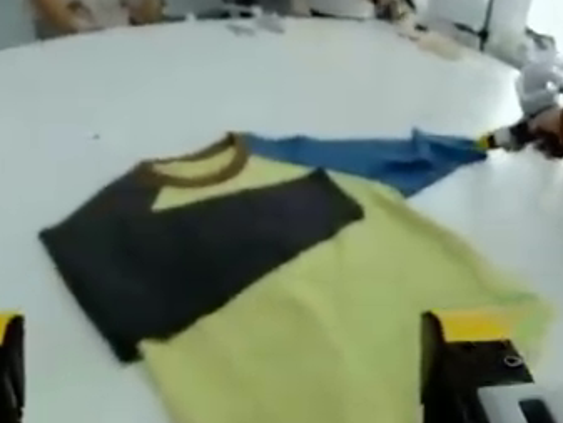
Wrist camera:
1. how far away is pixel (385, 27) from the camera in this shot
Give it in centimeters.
~141.2 cm.
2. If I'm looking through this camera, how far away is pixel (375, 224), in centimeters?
~37.1 cm.
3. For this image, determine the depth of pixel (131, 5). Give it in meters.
~1.258 m.
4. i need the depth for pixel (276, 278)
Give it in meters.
~0.293 m.
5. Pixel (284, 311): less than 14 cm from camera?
No.
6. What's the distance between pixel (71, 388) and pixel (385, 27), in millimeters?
~1662 mm.
